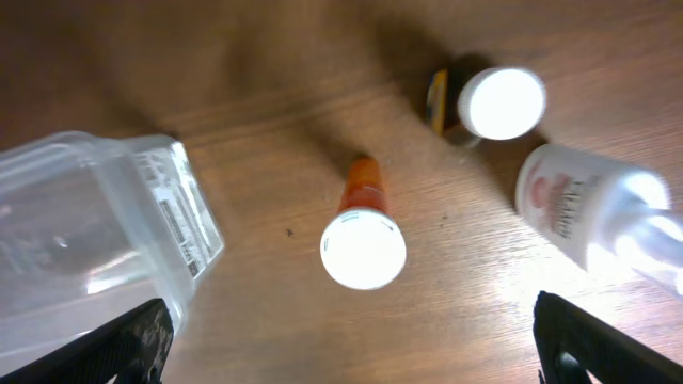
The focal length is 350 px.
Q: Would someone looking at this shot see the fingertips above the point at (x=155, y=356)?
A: Yes
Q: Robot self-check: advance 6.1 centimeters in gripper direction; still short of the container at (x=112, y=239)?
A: Yes
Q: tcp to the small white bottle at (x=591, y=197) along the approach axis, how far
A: 8.8 centimeters
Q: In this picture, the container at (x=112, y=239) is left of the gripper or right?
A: Left
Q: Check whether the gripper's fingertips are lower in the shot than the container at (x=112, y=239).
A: Yes
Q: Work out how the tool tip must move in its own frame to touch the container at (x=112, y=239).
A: Left by 14.1 centimeters, down by 4.5 centimeters and forward by 10.9 centimeters
